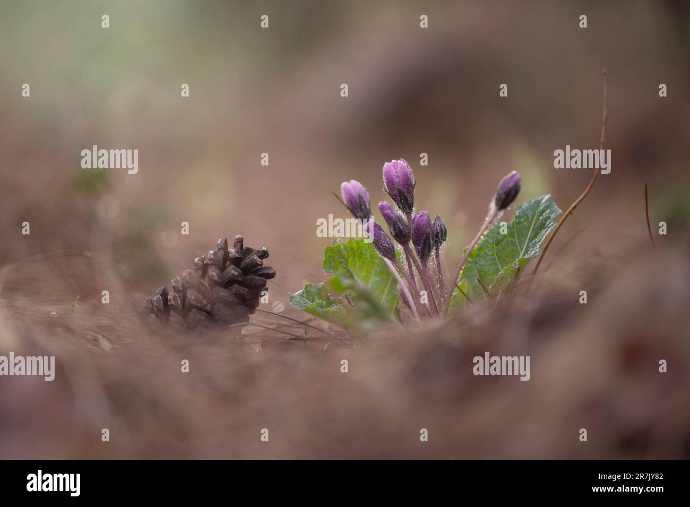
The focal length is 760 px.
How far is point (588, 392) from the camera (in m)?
0.267
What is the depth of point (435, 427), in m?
0.287
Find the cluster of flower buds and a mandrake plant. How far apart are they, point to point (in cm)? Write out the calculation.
Cluster of flower buds: at (416, 232), depth ≈ 37.4 cm
Mandrake plant: at (420, 256), depth ≈ 37.8 cm
Gap across the image ≈ 1.2 cm
Depth gap = 37.8 - 37.4 = 0.4 cm
Straight-line distance = sqrt(gap across the image^2 + depth gap^2) = sqrt(1.2^2 + 0.4^2) = 1.3 cm
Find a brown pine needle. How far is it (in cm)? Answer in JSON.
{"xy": [587, 189], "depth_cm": 35.6}
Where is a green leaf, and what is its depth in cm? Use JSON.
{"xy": [510, 247], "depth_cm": 40.5}
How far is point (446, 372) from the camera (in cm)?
29.8
